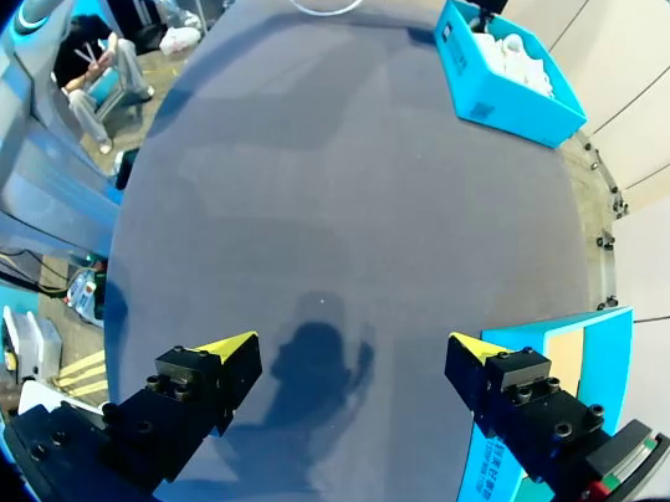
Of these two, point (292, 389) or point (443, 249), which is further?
point (443, 249)

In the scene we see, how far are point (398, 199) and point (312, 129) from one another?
0.619 ft

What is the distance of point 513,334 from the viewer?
26.9 centimetres

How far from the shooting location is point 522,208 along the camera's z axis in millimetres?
402

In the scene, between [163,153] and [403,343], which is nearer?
[403,343]

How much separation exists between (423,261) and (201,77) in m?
0.601

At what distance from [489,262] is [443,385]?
0.210m

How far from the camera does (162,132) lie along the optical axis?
405 millimetres

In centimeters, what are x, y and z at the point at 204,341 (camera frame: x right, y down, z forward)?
(-19.1, 13.1, 33.2)

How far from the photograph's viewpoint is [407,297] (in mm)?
359

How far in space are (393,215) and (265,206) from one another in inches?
7.59

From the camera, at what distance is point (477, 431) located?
298 mm

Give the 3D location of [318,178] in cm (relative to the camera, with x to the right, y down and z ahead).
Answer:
(-2.6, -11.2, 39.3)

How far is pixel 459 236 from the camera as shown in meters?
0.383

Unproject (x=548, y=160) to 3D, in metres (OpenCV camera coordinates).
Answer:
(0.499, -0.210, 0.436)

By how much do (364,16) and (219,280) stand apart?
0.766 metres

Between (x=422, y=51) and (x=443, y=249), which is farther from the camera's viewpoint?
(x=422, y=51)

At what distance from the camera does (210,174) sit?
388mm

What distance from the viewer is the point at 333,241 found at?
373 mm

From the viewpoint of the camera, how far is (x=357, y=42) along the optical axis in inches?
18.93

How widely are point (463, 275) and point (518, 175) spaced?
261 millimetres
